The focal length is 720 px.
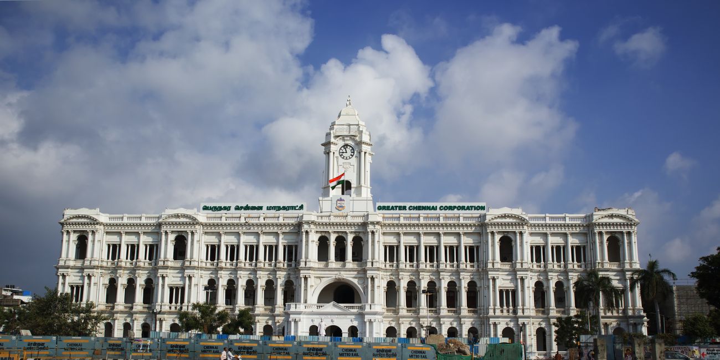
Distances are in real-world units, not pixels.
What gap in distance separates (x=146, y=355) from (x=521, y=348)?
32.1m

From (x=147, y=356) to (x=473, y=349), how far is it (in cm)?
3019

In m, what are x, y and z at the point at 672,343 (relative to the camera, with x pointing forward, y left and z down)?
(77.69, -33.52, 17.46)

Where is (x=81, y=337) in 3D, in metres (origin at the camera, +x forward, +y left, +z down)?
(65.12, 25.07, 14.14)

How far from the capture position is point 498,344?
60688 millimetres

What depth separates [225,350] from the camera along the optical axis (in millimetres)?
52969

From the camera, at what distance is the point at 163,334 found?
74.8m

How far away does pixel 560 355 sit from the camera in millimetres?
75500

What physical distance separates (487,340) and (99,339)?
38165 millimetres

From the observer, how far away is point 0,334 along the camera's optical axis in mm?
67062

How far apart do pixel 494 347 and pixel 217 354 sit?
23.5 m

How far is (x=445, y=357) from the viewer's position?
198 feet

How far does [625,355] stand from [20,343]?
5119cm

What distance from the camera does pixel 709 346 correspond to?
6281 cm

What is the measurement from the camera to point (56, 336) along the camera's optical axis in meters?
64.4

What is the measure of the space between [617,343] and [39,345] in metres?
50.7

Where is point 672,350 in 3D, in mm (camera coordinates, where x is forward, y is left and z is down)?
(63125, -27192, 14863)

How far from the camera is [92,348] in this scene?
6431 centimetres
